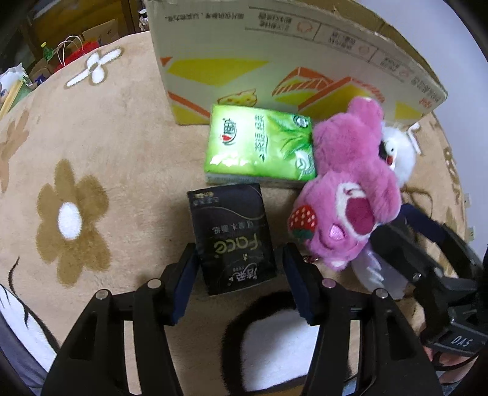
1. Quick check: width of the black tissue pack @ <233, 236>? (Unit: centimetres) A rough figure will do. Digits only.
4
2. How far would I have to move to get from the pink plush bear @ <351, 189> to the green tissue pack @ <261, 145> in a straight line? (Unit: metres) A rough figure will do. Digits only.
0.06
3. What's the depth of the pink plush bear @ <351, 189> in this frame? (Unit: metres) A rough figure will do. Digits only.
0.09
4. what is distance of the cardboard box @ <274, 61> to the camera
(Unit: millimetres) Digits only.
84
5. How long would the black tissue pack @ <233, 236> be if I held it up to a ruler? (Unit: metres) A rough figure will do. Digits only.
0.06
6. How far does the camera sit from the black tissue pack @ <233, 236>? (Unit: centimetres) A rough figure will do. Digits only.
11
